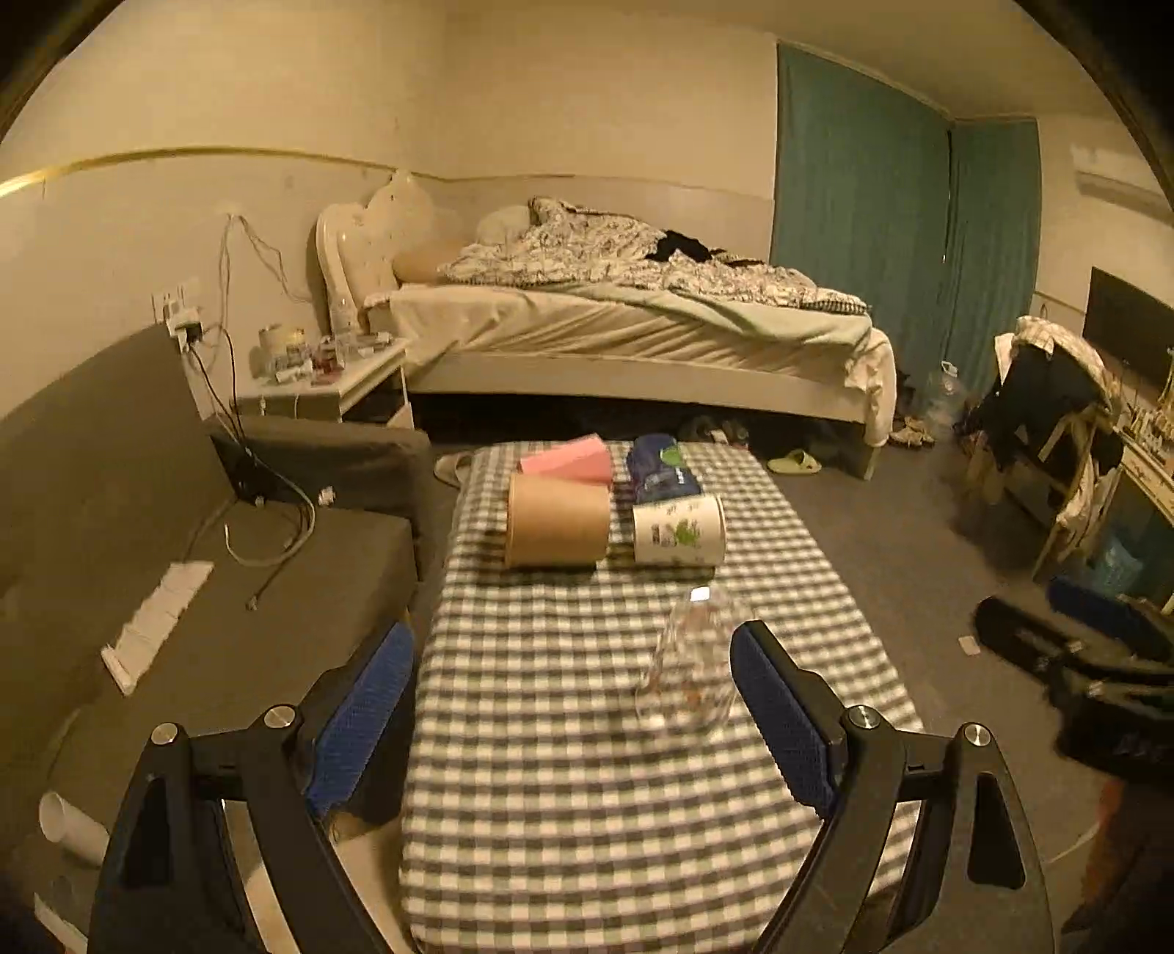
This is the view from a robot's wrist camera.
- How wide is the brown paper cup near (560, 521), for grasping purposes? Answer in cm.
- 8.6 centimeters
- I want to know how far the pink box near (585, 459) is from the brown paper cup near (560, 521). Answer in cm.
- 12.4 centimeters
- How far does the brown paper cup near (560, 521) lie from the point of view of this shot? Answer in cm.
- 38.1 centimeters
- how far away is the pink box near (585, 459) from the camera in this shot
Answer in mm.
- 485 millimeters
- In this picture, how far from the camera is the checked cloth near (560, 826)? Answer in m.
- 0.225 meters
